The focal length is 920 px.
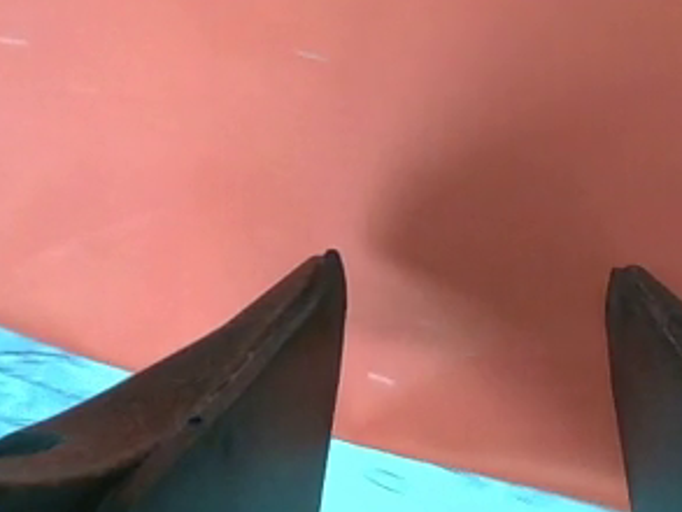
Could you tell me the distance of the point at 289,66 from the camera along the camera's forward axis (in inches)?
6.77

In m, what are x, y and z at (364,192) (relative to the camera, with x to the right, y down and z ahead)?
(0.005, -0.012, 0.173)

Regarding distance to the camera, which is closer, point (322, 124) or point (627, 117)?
point (627, 117)

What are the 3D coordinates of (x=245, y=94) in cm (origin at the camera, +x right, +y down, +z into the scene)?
(-1.8, -3.1, 17.7)

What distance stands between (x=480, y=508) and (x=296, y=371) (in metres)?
0.08

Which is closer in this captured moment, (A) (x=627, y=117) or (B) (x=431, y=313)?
(A) (x=627, y=117)

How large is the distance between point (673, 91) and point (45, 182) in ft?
0.42

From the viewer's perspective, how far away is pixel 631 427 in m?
0.12

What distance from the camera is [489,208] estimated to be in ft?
0.54

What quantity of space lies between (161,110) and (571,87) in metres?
0.08

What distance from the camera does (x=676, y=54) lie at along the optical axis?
143mm

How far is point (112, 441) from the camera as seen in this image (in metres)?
0.08

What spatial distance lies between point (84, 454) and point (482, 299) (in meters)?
0.10

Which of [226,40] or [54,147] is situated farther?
[54,147]

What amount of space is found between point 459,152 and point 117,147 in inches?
2.82

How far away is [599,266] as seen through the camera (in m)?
0.16

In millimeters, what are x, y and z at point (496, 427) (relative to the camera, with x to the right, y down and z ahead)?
(30, 33, 177)

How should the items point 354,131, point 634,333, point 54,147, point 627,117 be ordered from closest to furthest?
1. point 634,333
2. point 627,117
3. point 354,131
4. point 54,147

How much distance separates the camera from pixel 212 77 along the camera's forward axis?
0.587 ft

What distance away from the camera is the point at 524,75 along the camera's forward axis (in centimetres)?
15.5

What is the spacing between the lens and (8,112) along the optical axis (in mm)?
199

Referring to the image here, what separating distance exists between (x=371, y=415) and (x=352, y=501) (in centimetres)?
2.1

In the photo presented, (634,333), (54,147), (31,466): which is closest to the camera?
(31,466)
